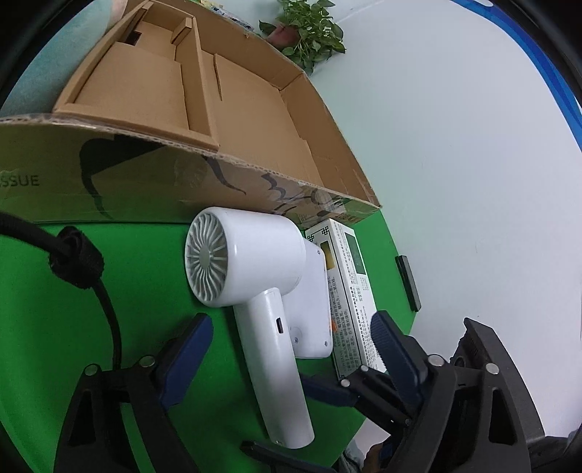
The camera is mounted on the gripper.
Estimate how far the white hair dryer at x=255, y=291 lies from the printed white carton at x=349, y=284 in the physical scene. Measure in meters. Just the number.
0.127
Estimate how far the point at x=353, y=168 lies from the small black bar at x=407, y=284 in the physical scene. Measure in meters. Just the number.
0.416
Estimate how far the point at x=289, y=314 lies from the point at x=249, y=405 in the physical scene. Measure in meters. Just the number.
0.074
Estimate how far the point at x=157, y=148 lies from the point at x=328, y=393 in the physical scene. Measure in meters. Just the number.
0.177
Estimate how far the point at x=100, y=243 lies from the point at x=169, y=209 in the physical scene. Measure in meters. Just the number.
0.047
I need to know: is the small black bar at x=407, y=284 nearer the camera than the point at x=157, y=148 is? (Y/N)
N
